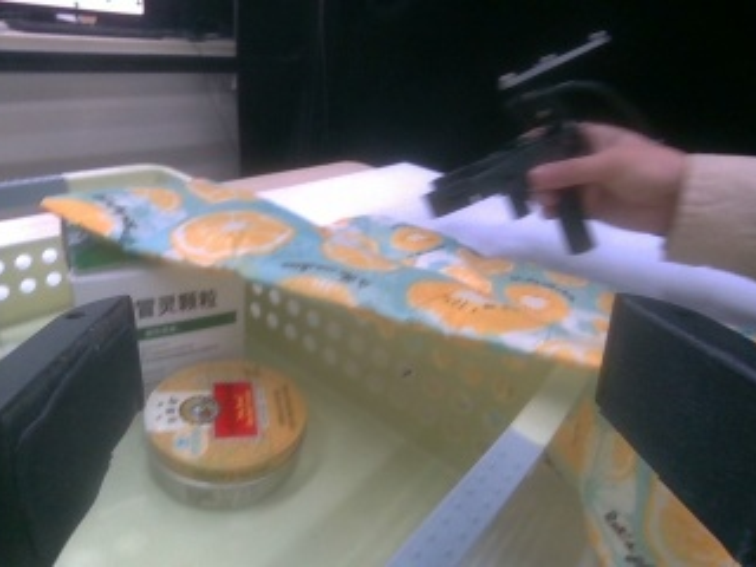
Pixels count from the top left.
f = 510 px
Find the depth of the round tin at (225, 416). That's 22.2 centimetres.
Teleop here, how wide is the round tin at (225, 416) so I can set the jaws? I'd put it at 6.5 centimetres.
